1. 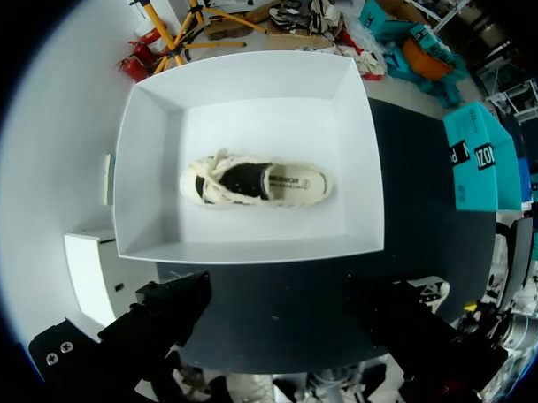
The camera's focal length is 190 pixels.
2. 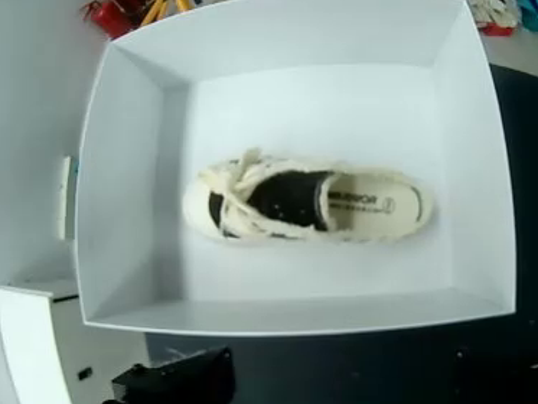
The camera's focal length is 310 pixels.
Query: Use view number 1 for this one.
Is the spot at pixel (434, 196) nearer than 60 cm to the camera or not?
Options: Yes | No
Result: Yes
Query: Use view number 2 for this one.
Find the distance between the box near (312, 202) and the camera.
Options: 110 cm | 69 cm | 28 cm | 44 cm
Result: 28 cm
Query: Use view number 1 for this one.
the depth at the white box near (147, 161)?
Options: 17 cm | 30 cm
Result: 30 cm
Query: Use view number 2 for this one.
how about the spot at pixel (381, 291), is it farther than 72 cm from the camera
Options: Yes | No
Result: No
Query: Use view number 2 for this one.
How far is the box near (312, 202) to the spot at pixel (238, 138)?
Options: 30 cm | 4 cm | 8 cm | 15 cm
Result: 15 cm
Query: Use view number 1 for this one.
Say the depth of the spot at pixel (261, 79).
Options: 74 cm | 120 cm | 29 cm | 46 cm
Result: 29 cm
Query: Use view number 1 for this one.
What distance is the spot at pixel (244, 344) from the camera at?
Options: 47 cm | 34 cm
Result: 34 cm
